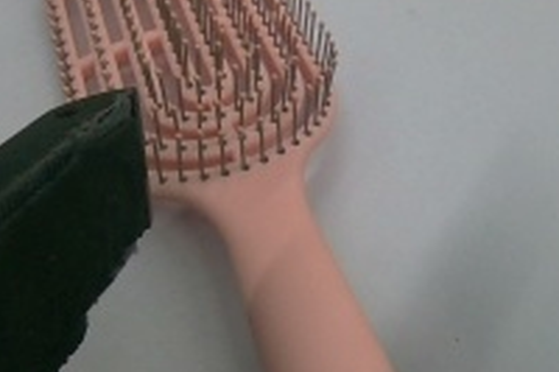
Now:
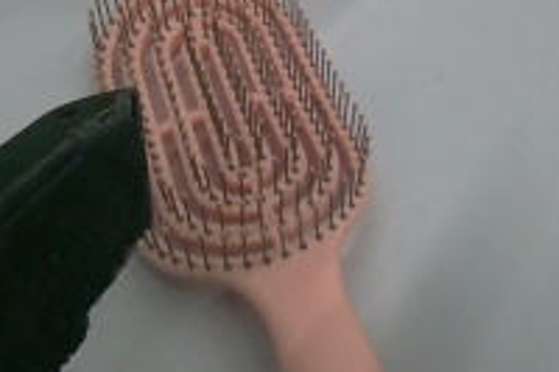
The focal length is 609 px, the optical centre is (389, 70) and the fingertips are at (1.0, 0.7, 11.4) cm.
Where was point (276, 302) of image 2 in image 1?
[235, 215]
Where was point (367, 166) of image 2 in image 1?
[333, 88]
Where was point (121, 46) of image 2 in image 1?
out of view
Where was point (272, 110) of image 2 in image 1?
[234, 33]
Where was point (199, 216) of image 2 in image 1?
[154, 132]
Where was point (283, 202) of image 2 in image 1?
[244, 119]
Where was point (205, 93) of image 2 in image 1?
[164, 15]
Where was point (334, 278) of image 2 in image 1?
[297, 195]
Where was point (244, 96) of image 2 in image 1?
[205, 19]
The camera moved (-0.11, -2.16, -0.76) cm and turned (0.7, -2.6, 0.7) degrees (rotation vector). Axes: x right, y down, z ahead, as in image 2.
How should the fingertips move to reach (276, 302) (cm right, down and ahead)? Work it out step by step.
Same point in image 1: (235, 215)
Lens distortion: small
With the camera's turn undone = (235, 215) rotated by (-0.7, 2.6, -0.7) degrees = (265, 223)
Shift in y = 223 - 302 = -79 px
Pixels from centre = 223 - 70 = 153 px
Depth = (focal length * move down - pixels from centre * move ahead) / shift = (609 * (-2.16) - 153 * (-0.76)) / (-79) = (-1315.44 - (-116.28)) / (-79) = -1199.16 / (-79) = 15.2 cm
Right of the camera = (x - centre x) * depth / focal length = (276 - 389) * 15.2 / 609 = -2.8 cm
Down from the camera = (y - centre y) * depth / focal length = (302 - 70) * 15.2 / 609 = 5.8 cm
From the fingertips = (right, down, depth) - fingertips = (-2.8, 5.8, 15.2) - (1.0, 0.7, 11.4) = (-3.8, 5.1, 3.8) cm
Would closing now pinch that exact spot? no
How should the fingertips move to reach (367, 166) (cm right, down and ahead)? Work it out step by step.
Same point in image 1: (333, 88)
Lens distortion: small
With the camera's turn undone = (333, 88) rotated by (-0.7, 2.6, -0.7) degrees = (361, 96)
Shift in y = 96 - 166 = -70 px
Pixels from centre = 96 - 70 = 26 px
Depth = (focal length * move down - pixels from centre * move ahead) / shift = (609 * (-2.16) - 26 * (-0.76)) / (-70) = (-1315.44 - (-19.76)) / (-70) = -1295.68 / (-70) = 18.5 cm
Right of the camera = (x - centre x) * depth / focal length = (367 - 389) * 18.5 / 609 = -0.7 cm
Down from the camera = (y - centre y) * depth / focal length = (166 - 70) * 18.5 / 609 = 2.9 cm
From the fingertips = (right, down, depth) - fingertips = (-0.7, 2.9, 18.5) - (1.0, 0.7, 11.4) = (-1.7, 2.2, 7.1) cm
Would closing now pinch that exact spot? no
